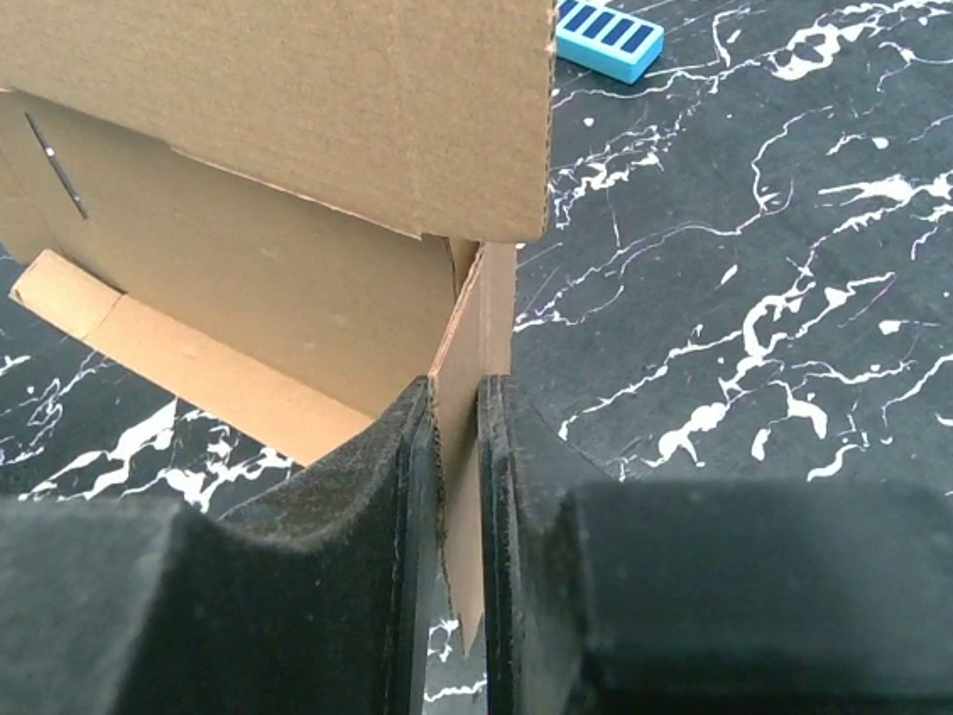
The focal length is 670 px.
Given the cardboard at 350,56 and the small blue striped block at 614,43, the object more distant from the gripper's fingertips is the small blue striped block.
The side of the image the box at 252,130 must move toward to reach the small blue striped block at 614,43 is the right.
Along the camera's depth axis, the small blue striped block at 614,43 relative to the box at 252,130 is farther.
